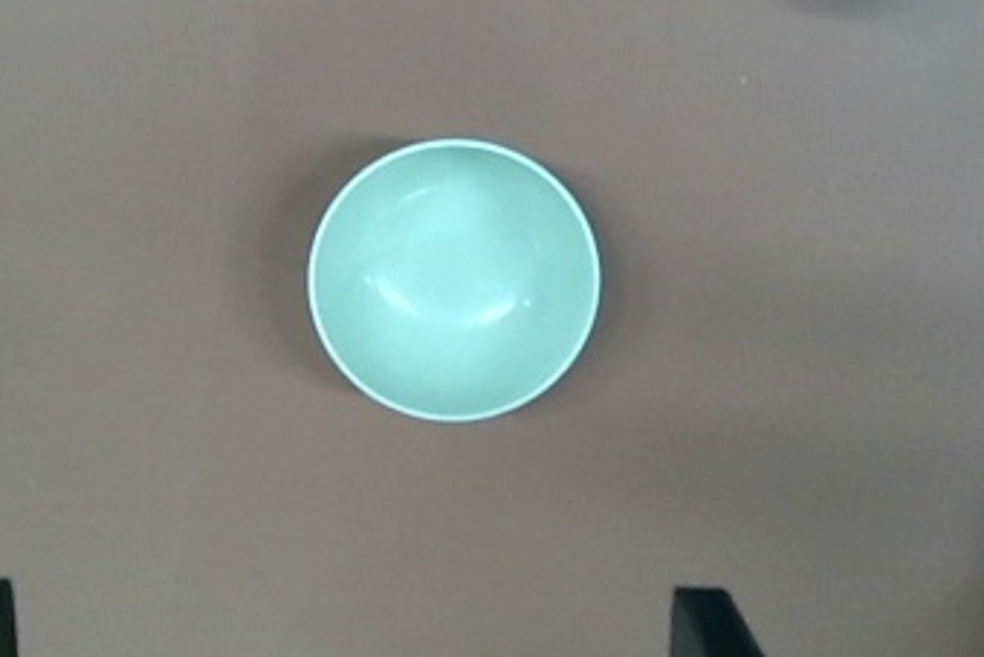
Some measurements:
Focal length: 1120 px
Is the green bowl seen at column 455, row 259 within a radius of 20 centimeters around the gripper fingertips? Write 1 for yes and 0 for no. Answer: 0
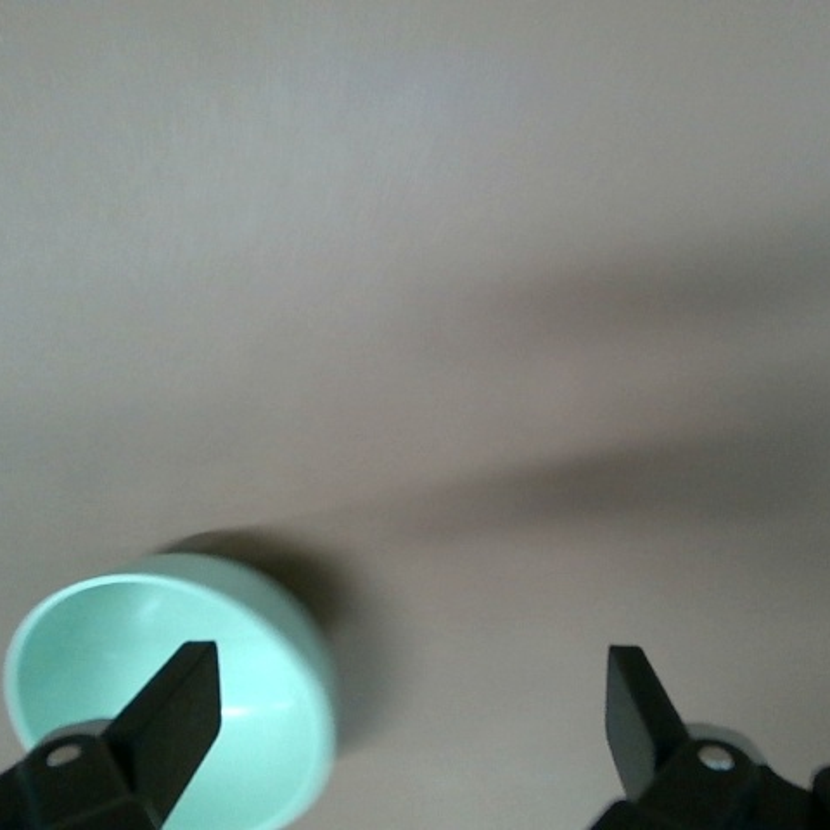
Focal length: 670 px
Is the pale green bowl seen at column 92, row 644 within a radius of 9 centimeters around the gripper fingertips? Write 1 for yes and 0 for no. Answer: 0
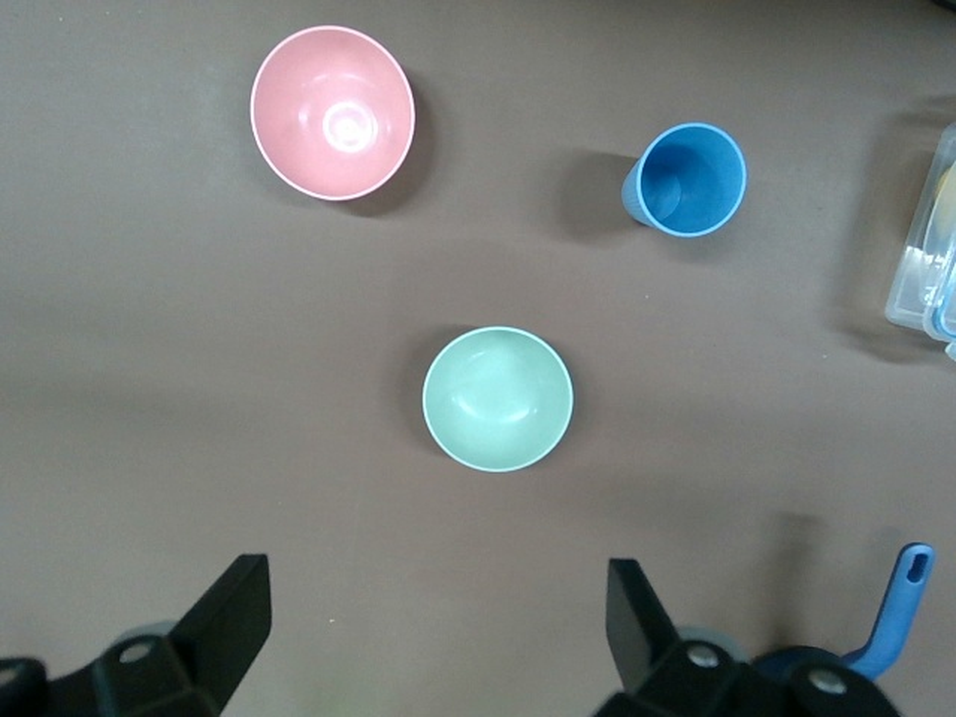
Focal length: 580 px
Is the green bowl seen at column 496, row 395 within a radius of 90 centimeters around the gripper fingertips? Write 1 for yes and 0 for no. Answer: 1
